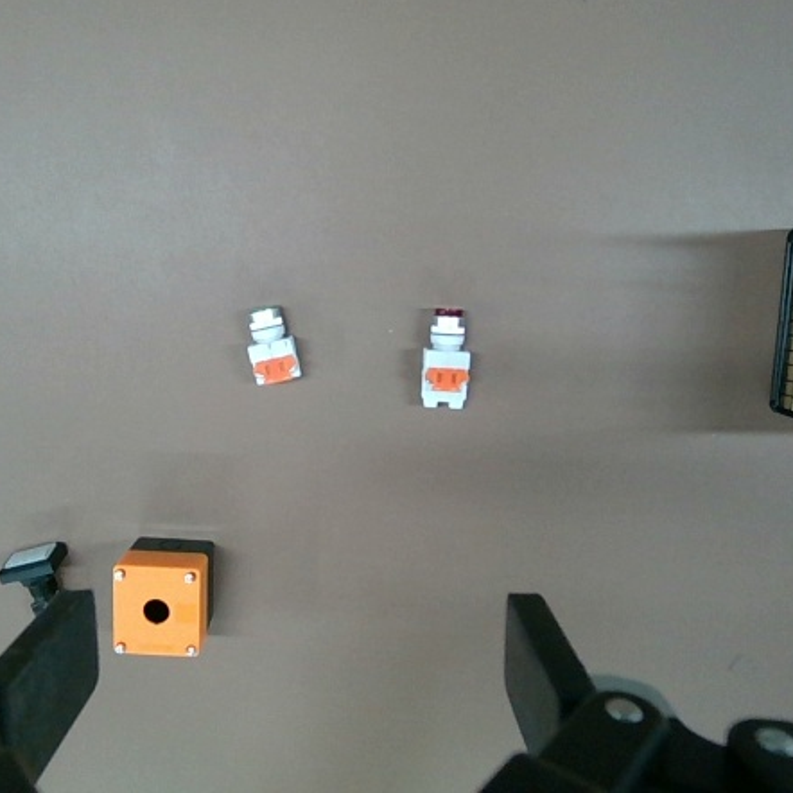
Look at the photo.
1. Estimate how much forward motion is left before the fingertips come level with the orange box at pixel column 162, row 582. Roughly is fine.
0.39 m
2. sideways offset the orange box at pixel column 162, row 582 vs gripper
Roughly is fine.
0.14 m left
